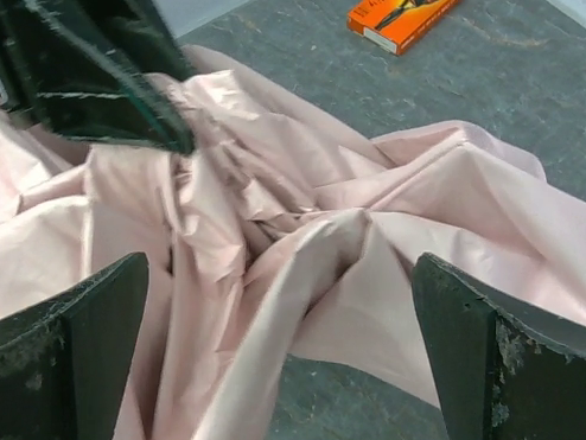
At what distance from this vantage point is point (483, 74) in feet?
2.086

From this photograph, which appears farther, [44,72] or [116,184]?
[116,184]

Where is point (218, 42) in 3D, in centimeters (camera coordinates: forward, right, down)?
(71.9, -11.6, -27.9)

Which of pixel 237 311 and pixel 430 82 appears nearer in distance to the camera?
pixel 237 311

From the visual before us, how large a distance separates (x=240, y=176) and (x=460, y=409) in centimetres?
14.6

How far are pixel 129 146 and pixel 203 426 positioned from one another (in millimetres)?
134

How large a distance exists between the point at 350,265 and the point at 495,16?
63.8 cm

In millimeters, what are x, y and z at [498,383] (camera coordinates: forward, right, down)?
(93, 41, 32)

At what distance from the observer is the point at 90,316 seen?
0.105m

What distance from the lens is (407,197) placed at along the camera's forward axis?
0.693ft

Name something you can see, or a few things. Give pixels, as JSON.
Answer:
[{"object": "umbrella", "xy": [299, 218]}]

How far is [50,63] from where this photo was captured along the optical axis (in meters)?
0.210

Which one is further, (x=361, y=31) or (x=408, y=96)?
(x=361, y=31)

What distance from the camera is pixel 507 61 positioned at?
64.1cm

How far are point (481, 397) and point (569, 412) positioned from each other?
0.032 m

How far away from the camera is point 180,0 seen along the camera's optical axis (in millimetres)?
756

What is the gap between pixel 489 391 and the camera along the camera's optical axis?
3.81 inches

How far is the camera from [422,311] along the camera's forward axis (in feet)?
0.460
